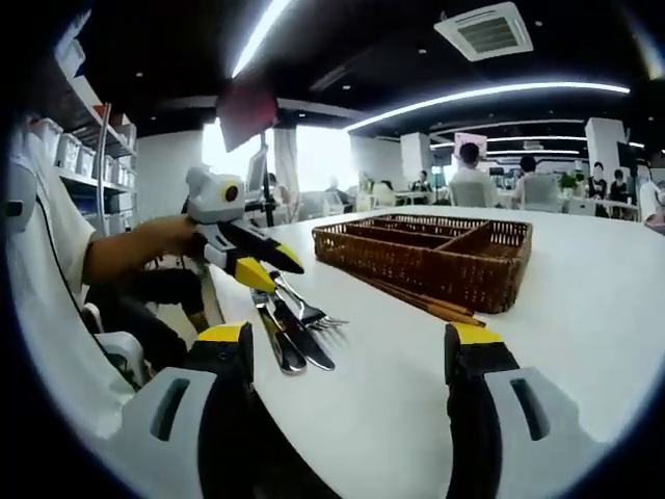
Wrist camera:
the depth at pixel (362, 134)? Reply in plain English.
Along the camera's viewing axis, pixel (362, 134) is 5.24 m out.
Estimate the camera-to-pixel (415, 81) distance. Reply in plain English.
Pixel (415, 81) has a depth from the camera of 2.96 m.
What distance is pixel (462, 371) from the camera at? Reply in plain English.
The distance between the lens and pixel (462, 371) is 0.06 m.
